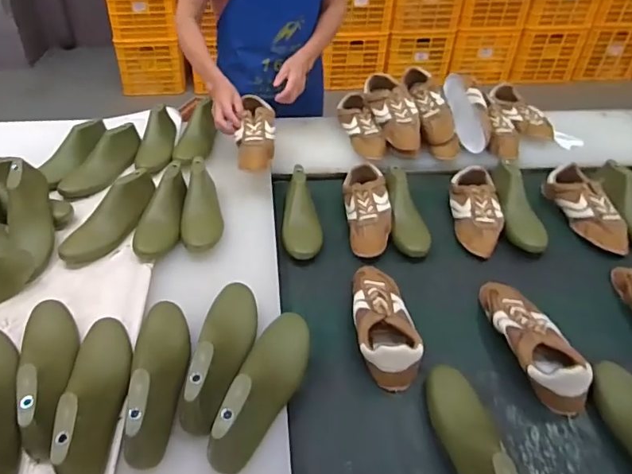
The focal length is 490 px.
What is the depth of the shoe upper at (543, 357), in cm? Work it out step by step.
Opposite edges: (491, 281), (579, 414)
Real span ≈ 26.7 cm
Apparent span = sqrt((579 - 491)^2 + (414 - 281)^2) = 159 px
Depth = focal length * real span / apparent span = 490 * 26.7 / 159 = 82.3 cm
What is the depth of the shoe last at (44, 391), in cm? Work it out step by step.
Opposite edges: (63, 304), (23, 449)
Real span ≈ 22.6 cm
Apparent span = sqrt((63 - 23)^2 + (449 - 304)^2) = 150 px
Depth = focal length * real span / apparent span = 490 * 22.6 / 150 = 73.8 cm
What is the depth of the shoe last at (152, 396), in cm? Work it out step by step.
Opposite edges: (174, 303), (133, 468)
Real span ≈ 25.2 cm
Apparent span = sqrt((174 - 133)^2 + (468 - 303)^2) = 170 px
Depth = focal length * real span / apparent span = 490 * 25.2 / 170 = 72.6 cm
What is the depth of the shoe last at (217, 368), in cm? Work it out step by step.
Opposite edges: (249, 288), (185, 431)
Real span ≈ 24.2 cm
Apparent span = sqrt((249 - 185)^2 + (431 - 288)^2) = 157 px
Depth = focal length * real span / apparent span = 490 * 24.2 / 157 = 75.5 cm
